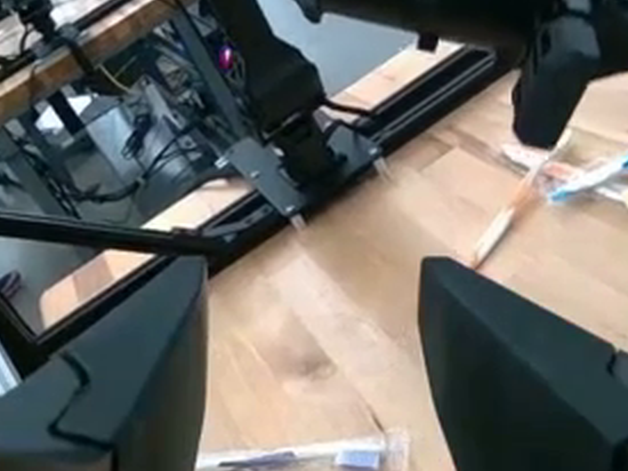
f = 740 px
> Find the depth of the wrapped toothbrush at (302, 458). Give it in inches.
21.8 inches
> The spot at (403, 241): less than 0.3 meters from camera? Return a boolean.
false
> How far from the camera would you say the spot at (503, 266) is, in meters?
0.611 meters
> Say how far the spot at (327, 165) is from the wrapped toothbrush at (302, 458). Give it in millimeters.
336 millimeters
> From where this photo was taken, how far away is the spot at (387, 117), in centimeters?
83.9 centimeters
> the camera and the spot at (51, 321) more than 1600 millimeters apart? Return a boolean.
false
